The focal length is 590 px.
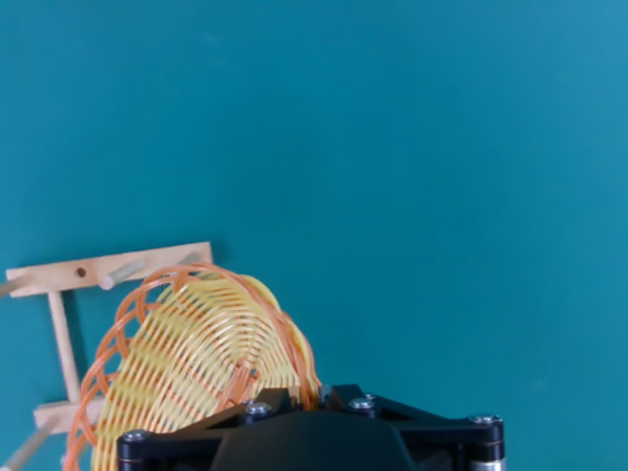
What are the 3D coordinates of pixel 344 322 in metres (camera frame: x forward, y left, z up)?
(0.502, -0.026, -0.074)

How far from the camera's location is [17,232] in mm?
480

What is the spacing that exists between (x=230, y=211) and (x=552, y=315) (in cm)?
29.1

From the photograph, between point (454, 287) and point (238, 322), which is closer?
point (238, 322)

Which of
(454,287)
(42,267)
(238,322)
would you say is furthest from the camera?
(454,287)

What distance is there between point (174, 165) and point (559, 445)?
16.20 inches

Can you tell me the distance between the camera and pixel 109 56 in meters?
0.47

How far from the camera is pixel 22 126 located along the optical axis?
0.47 meters

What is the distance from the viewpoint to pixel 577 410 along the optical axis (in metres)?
0.52

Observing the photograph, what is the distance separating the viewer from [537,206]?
50.6 centimetres

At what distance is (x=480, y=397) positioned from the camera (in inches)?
20.21

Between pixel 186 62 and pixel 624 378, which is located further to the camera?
pixel 624 378

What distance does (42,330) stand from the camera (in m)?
0.49

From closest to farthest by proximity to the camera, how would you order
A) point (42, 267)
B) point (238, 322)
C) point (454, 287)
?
point (238, 322) → point (42, 267) → point (454, 287)

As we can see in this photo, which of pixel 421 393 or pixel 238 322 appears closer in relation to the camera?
pixel 238 322

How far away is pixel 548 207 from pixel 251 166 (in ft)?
0.84

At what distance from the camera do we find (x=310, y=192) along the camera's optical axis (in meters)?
0.49

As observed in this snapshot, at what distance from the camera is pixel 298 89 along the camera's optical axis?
1.599 ft

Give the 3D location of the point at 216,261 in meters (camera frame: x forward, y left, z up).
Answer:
(0.492, 0.081, -0.021)

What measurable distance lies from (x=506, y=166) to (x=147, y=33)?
31.5cm

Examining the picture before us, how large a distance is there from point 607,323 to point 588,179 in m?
0.13

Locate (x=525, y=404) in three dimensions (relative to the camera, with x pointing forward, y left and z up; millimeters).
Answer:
(516, -185, -148)

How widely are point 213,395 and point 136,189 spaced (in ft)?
0.96
